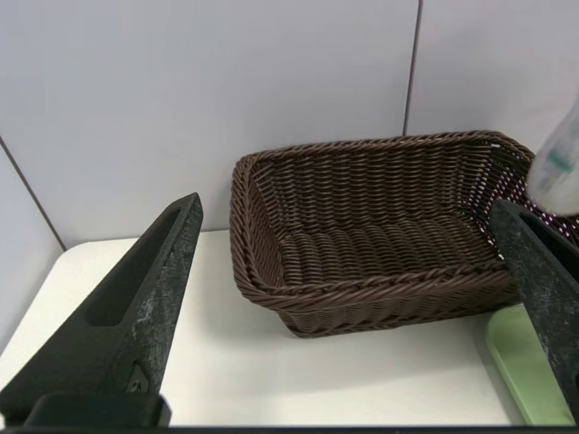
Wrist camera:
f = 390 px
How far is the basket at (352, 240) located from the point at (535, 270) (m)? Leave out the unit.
0.339
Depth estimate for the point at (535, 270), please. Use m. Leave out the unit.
0.093
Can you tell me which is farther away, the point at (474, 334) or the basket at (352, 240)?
basket at (352, 240)
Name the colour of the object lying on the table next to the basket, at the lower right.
light green
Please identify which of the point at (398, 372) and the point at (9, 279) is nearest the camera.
point at (398, 372)
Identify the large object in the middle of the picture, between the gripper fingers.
It is an empty dark brown woven basket.
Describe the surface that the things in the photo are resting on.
a plain white tabletop
